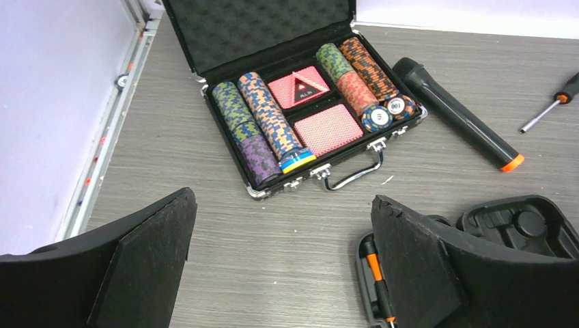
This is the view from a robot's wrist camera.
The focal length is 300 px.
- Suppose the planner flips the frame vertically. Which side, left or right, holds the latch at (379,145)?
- right
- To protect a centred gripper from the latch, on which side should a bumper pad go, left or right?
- right
